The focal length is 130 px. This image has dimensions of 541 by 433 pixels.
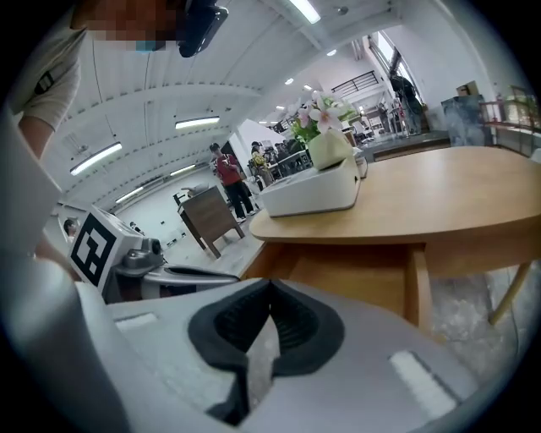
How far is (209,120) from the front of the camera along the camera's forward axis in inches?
101.94

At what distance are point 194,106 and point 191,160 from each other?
9.125ft

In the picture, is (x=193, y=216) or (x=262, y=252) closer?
(x=262, y=252)

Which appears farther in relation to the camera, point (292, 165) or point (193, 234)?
point (292, 165)

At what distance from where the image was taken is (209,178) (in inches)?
201.60

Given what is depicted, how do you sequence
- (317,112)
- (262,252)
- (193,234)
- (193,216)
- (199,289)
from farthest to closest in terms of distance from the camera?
(193,234)
(193,216)
(262,252)
(317,112)
(199,289)

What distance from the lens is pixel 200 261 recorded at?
5.325 feet

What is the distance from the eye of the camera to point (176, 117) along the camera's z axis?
2141mm

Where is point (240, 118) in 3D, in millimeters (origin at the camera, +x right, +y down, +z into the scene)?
(-1007, -3174, 3513)

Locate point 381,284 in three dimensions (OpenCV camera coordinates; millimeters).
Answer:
(189, 118, 161)

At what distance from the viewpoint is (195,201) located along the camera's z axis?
4.206ft

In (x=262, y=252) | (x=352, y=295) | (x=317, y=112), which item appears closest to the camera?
(x=352, y=295)

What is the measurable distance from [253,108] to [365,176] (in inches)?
164.07

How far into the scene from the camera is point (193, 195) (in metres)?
1.36

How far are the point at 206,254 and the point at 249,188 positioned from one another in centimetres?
307.2

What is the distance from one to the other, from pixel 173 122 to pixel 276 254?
3.86 m

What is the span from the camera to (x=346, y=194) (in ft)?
0.73

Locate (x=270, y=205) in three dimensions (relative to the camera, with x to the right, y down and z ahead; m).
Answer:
(-0.004, -0.029, 0.375)

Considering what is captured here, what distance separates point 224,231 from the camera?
1500mm

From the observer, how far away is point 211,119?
2.62 m

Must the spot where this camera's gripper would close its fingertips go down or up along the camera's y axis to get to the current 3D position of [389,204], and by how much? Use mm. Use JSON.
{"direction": "up", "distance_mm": 74}

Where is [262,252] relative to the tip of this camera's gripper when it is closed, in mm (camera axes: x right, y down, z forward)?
(-17, 46, 230)

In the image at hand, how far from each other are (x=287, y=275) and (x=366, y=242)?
0.21 m

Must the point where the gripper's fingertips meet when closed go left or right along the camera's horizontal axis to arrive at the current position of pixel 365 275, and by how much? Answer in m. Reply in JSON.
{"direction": "right", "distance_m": 0.183}

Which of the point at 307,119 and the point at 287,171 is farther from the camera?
the point at 287,171

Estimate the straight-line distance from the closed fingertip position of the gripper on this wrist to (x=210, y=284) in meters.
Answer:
0.06

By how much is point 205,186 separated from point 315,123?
1.48 metres
